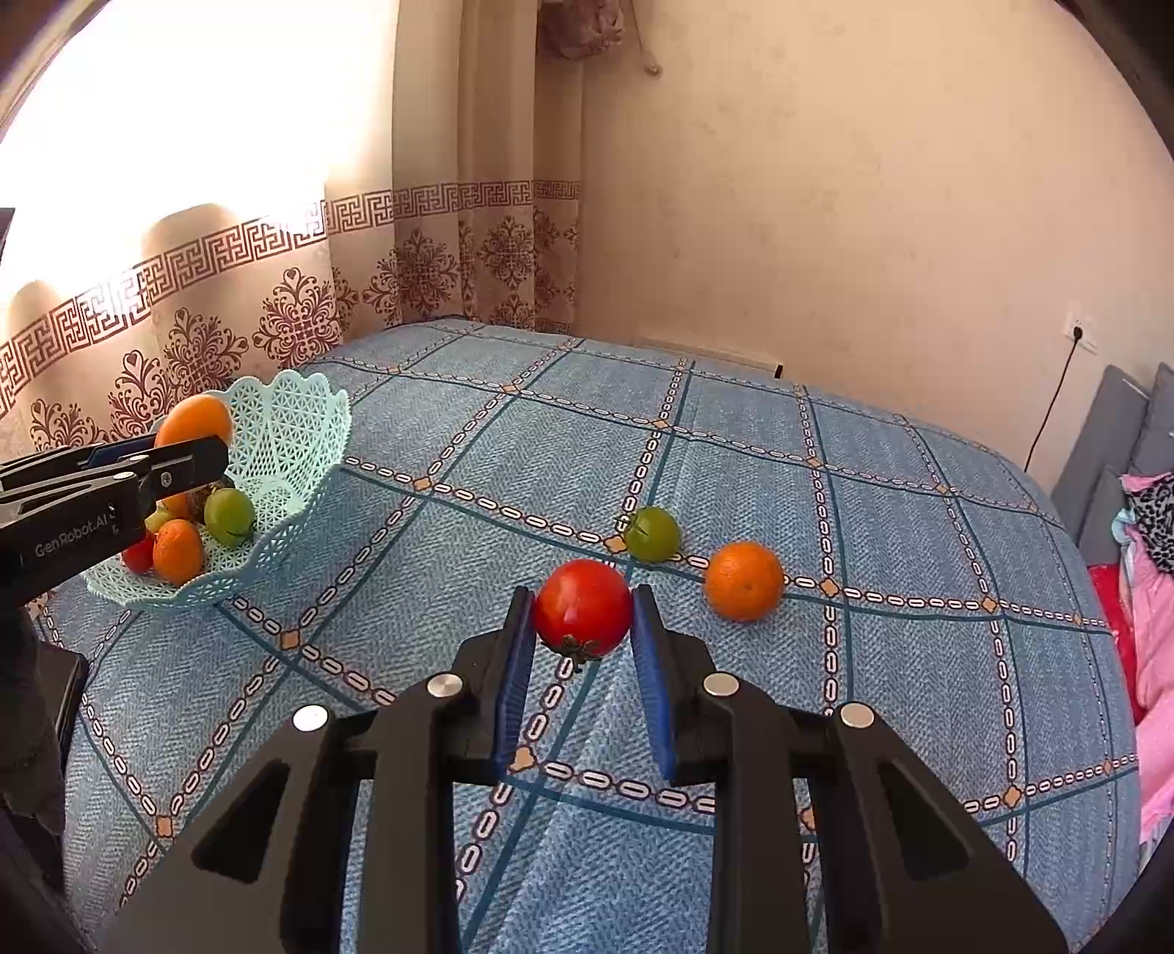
From the camera's viewpoint, the farther of the green tomato located at (x=654, y=534) and the red tomato located at (x=585, y=601) is the green tomato.
The physical width of the green tomato located at (x=654, y=534) comes out to three centimetres.
As the crow flies, the blue checked cover located at (x=939, y=601) to the green tomato located at (x=654, y=534) is nineteen centimetres.
From the lens, the blue checked cover located at (x=939, y=601) is about twenty-one centimetres away.
